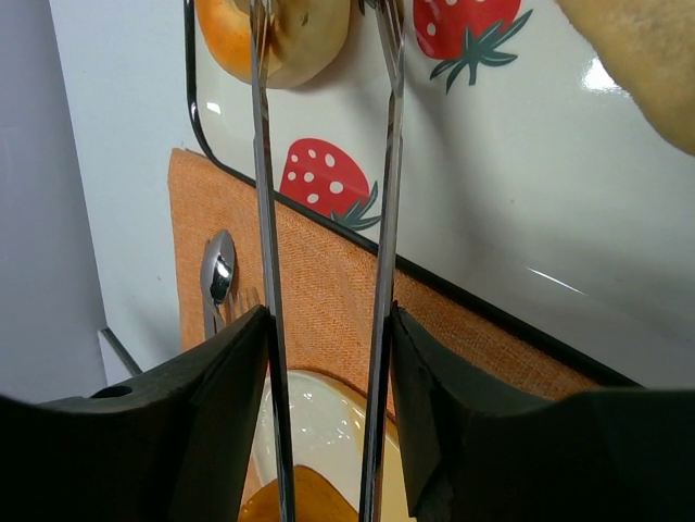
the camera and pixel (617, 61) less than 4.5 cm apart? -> No.
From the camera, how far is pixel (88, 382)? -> Around 80.8 cm.
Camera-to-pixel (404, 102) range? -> 19.1 cm from the camera.
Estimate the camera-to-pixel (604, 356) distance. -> Somewhere near 15.4 cm.
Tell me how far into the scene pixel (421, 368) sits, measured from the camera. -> Looks like 9.1 cm.
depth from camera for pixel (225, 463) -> About 9.5 cm from the camera.
